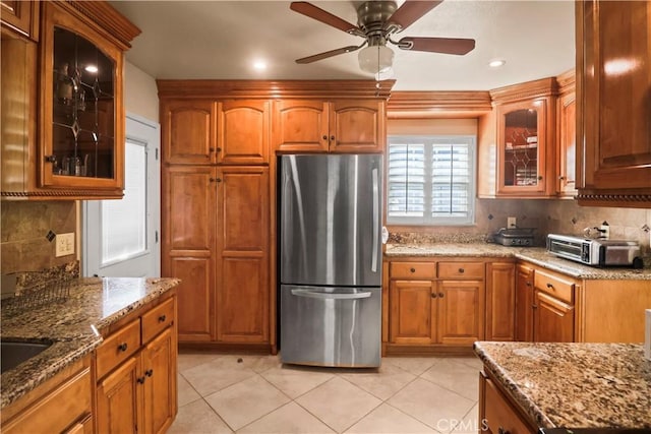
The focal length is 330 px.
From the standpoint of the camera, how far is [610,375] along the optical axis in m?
0.93

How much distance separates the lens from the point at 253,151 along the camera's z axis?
2857 millimetres

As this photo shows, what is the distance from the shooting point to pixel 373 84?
109 inches

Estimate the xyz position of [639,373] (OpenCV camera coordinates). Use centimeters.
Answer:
(89, 44, 94)

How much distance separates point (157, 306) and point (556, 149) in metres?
3.22

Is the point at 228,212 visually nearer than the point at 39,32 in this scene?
No

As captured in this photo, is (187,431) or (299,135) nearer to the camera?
(187,431)

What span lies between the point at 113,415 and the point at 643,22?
2120mm

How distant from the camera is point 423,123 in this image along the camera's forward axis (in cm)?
347

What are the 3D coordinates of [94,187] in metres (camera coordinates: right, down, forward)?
(-1.13, -0.14, 1.62)

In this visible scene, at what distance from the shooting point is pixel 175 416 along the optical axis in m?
1.91

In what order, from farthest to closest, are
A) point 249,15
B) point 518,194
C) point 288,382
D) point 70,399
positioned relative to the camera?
point 518,194, point 288,382, point 249,15, point 70,399

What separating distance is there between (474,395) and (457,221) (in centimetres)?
170

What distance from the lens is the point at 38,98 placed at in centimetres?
132

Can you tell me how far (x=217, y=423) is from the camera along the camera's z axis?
202 cm

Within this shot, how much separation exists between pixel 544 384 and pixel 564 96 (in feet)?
8.97

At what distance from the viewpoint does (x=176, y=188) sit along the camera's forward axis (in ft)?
9.43

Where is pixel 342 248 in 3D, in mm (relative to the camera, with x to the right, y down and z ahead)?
(133, 250, 2643)

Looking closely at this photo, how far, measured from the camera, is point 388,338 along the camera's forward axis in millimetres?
2906

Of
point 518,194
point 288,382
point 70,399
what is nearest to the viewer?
point 70,399

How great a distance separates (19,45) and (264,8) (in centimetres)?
107

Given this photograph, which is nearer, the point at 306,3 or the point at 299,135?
the point at 306,3

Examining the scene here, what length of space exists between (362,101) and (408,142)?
90 centimetres
